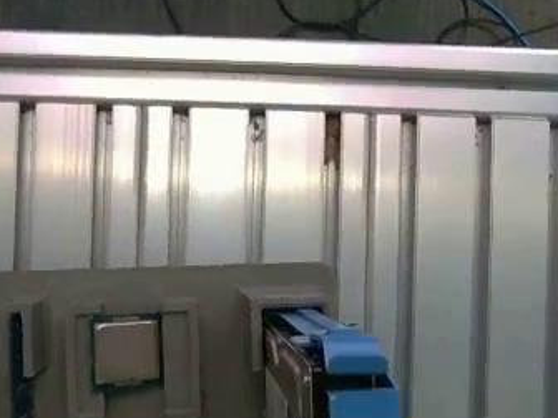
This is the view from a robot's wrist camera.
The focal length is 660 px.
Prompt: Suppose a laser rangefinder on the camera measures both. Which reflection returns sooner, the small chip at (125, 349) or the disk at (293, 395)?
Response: the disk

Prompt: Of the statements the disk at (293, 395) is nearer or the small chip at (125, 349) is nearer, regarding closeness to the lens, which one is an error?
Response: the small chip is nearer

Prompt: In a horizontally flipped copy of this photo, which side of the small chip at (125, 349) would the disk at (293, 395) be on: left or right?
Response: left

